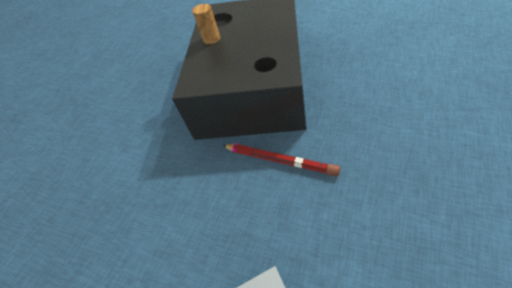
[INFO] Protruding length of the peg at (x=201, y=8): 1.3 inches
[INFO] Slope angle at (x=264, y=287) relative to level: 0 deg
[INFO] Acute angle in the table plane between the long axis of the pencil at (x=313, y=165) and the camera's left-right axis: 22 deg
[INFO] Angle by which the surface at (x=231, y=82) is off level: 0 deg
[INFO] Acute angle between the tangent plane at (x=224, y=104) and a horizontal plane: 90 deg
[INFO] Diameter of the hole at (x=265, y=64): 0.8 inches
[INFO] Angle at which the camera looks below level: 51 deg
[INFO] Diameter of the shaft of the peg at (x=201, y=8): 0.7 inches
